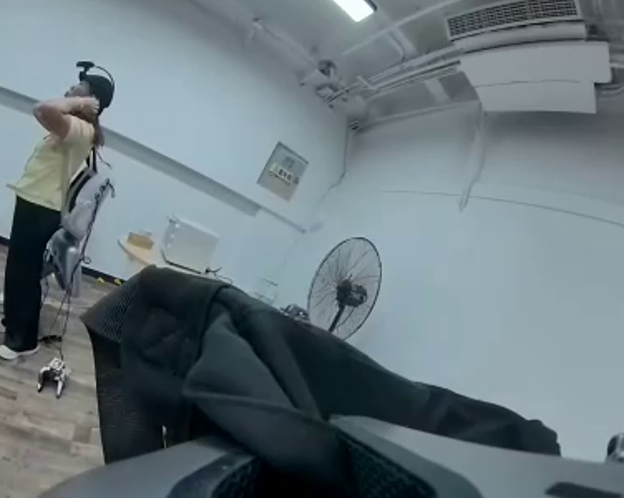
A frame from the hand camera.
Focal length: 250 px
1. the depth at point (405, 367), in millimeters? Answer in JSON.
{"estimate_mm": 1578}
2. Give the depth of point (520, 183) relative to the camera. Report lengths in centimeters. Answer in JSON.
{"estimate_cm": 149.1}
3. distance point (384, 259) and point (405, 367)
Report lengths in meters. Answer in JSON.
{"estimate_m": 0.940}
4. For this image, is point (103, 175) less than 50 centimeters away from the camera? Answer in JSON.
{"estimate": false}
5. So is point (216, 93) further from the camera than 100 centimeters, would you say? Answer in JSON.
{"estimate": true}
